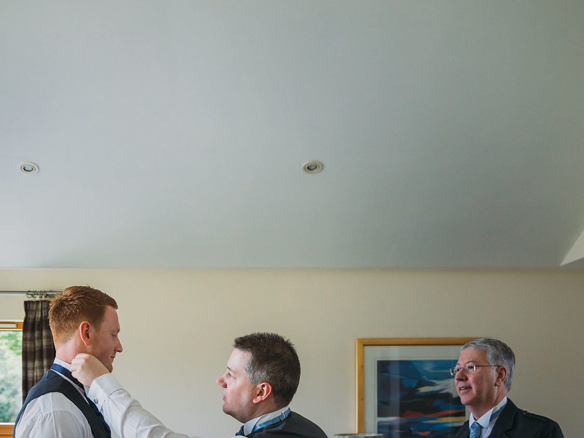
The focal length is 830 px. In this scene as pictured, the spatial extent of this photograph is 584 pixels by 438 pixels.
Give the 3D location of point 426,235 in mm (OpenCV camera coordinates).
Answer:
(894, 107, 5573)

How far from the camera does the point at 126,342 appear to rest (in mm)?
5839

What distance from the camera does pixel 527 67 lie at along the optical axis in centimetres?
425

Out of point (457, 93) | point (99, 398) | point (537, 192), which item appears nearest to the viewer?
point (99, 398)

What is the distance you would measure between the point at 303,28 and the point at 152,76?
2.67ft

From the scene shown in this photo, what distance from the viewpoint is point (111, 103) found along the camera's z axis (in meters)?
4.32

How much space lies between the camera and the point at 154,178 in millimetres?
4941

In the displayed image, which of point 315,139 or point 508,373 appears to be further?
point 315,139

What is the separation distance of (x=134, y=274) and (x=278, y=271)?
3.42ft

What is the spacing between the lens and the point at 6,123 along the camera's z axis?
4396 millimetres

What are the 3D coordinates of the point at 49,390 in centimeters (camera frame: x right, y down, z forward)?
(-69, 49, 231)

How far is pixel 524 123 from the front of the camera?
4600 mm

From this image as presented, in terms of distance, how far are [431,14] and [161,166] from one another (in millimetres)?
1804

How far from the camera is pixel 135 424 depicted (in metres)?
2.13

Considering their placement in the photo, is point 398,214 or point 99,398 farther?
point 398,214

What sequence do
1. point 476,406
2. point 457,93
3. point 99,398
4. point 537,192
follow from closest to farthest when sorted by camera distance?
1. point 99,398
2. point 476,406
3. point 457,93
4. point 537,192

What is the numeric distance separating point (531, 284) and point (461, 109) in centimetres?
215

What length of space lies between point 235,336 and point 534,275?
2.23 m

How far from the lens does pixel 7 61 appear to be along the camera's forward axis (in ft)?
13.1

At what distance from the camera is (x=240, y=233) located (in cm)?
549

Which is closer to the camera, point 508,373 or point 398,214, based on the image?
point 508,373

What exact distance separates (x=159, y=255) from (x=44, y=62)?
1.99m

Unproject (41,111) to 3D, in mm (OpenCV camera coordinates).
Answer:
(-1332, -569, 4337)
